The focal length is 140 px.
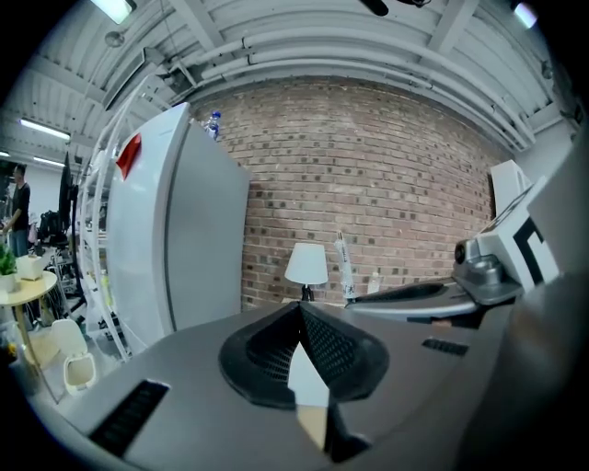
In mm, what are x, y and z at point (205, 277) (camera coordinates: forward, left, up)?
(488, 365, -179)

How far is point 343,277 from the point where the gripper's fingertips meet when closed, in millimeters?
46

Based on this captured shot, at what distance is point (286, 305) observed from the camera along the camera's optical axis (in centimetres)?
10.0

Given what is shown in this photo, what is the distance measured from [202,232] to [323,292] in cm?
71.0

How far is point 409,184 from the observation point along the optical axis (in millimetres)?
719

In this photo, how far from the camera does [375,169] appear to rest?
0.749 metres

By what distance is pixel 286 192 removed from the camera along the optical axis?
2.693ft

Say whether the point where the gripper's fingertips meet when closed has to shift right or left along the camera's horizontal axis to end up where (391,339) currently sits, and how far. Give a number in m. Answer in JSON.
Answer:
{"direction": "right", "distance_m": 0.034}

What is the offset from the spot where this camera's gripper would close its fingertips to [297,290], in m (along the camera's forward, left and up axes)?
(0.703, 0.000, -0.297)

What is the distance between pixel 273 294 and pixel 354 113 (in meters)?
1.358

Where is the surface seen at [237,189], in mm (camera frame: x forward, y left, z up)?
(672, 303, 224)

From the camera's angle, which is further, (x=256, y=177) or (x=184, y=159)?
(x=256, y=177)

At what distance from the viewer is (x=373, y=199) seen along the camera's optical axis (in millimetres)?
754

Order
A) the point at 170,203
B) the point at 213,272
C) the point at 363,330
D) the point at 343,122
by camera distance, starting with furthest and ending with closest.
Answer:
the point at 343,122 → the point at 213,272 → the point at 170,203 → the point at 363,330

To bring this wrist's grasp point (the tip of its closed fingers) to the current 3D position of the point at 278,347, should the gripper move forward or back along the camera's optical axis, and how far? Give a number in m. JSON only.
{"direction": "back", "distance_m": 0.038}

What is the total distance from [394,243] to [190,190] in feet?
3.344

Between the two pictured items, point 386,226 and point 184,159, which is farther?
point 386,226

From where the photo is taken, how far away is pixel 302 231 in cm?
80.9

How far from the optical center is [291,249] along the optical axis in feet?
2.684

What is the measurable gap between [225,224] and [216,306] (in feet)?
1.285

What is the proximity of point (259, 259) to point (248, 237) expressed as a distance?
15.9 centimetres

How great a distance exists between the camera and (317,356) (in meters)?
0.075

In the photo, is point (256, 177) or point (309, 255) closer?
point (309, 255)

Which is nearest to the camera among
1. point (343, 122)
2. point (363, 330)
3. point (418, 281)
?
point (363, 330)

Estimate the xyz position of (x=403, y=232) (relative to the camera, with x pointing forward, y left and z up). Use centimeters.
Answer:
(72.9, -65.4, 0.4)

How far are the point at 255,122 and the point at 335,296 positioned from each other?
4.346 ft

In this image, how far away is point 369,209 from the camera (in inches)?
29.82
